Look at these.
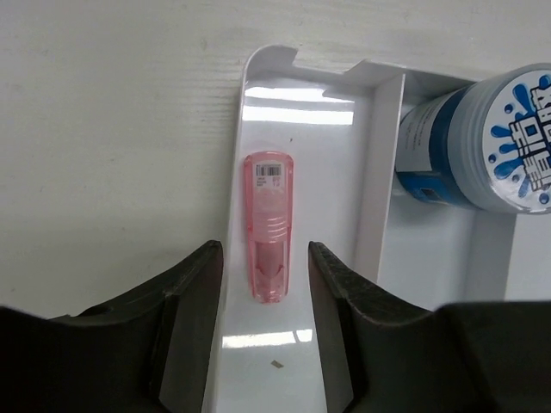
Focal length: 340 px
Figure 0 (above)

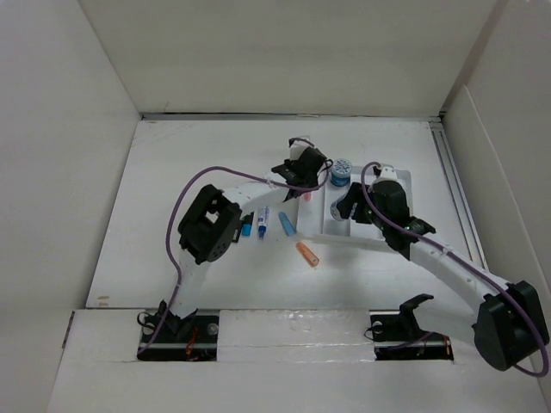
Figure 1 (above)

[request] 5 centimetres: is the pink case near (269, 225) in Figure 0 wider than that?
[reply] nope
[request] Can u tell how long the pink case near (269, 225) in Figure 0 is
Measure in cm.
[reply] 8.5
